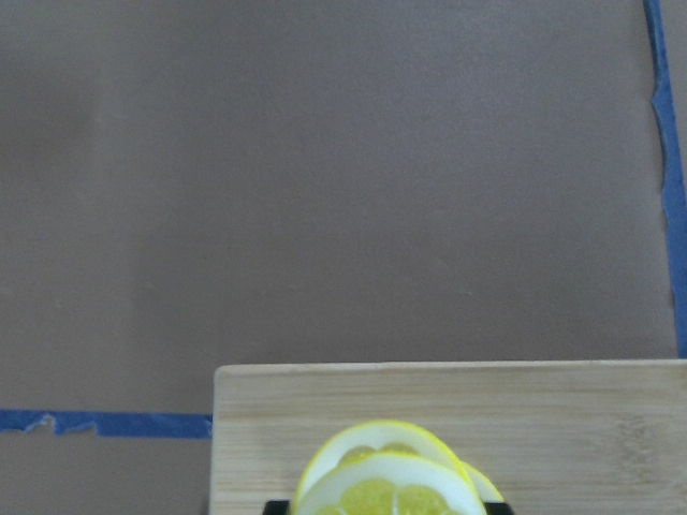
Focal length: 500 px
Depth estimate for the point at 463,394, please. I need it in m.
Roughly 0.187 m.
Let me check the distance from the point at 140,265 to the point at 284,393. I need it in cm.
Roughly 9.4 cm.
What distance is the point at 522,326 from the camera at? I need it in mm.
Roughly 210 mm.
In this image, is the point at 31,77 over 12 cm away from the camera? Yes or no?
Yes.
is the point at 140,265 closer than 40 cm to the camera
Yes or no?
Yes.
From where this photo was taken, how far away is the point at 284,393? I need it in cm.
Roughly 19.2 cm.
